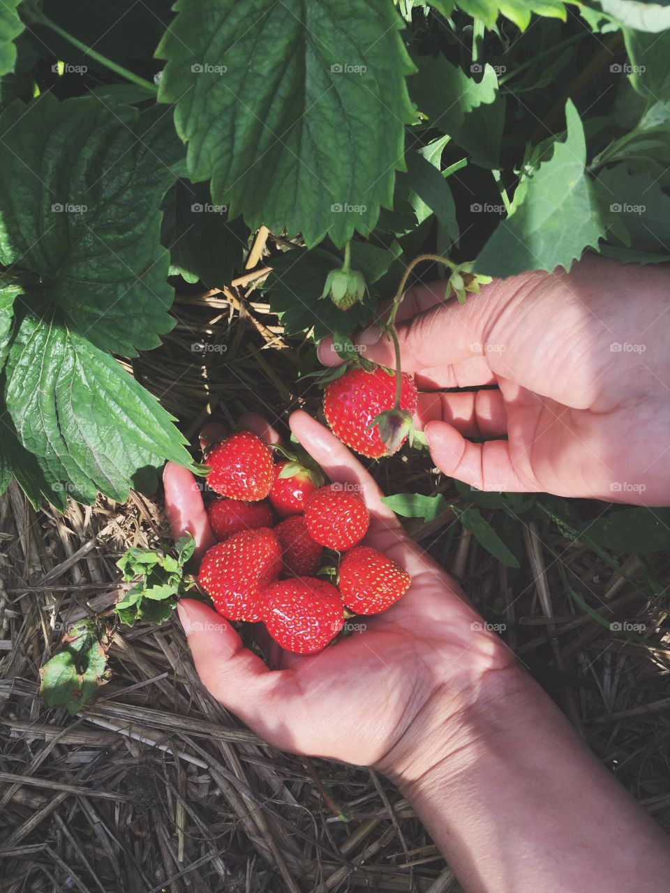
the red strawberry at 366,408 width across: 3.7 cm
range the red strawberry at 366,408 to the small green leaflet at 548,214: 12.0 cm
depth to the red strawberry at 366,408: 41.1 cm
